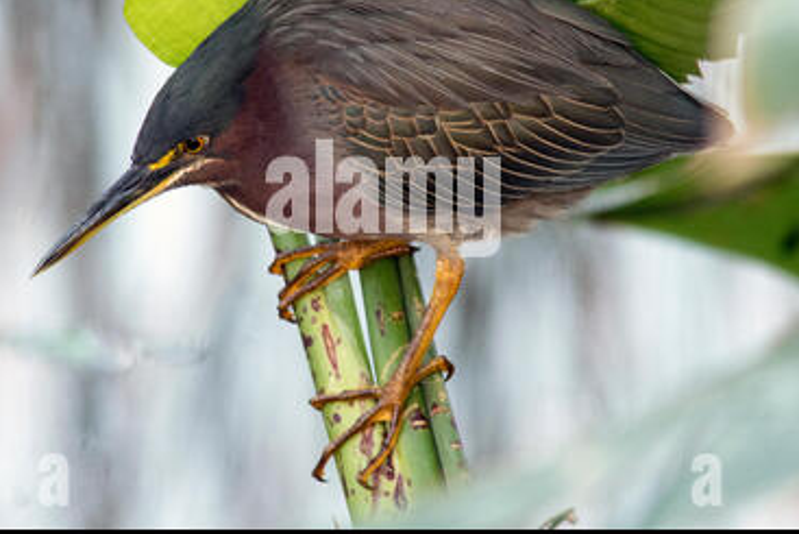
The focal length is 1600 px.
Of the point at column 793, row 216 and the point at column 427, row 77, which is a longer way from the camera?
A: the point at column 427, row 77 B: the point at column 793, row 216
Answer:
A
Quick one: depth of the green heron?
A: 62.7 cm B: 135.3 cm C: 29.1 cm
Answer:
A
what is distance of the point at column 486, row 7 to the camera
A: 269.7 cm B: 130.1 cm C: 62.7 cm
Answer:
C
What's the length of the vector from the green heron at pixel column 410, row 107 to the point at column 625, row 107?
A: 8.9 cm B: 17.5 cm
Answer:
A
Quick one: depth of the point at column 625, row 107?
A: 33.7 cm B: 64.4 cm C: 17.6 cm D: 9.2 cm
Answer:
B
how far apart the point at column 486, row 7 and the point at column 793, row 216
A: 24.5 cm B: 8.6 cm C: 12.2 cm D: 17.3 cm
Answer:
A
